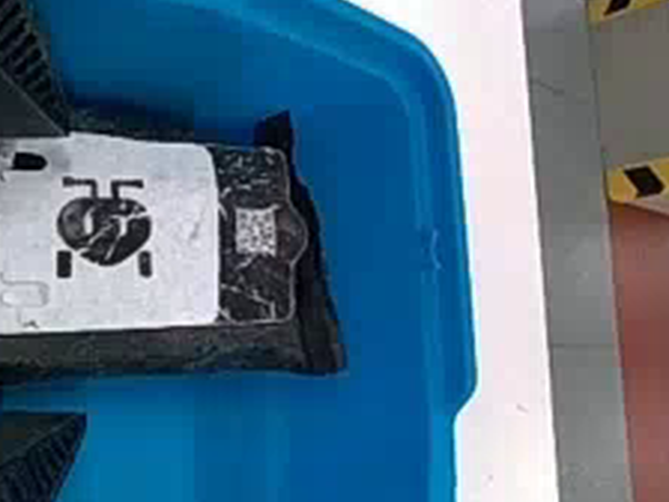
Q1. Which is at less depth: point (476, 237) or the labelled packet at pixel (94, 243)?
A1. From the camera's viewpoint, the closer of point (476, 237) and the labelled packet at pixel (94, 243) is the labelled packet at pixel (94, 243).

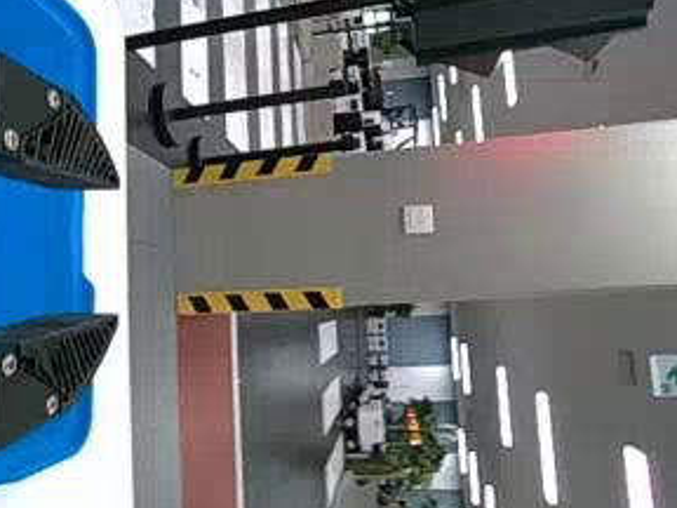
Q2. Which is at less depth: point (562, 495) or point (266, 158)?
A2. From the camera's viewpoint, the closer of point (562, 495) and point (266, 158) is point (266, 158).

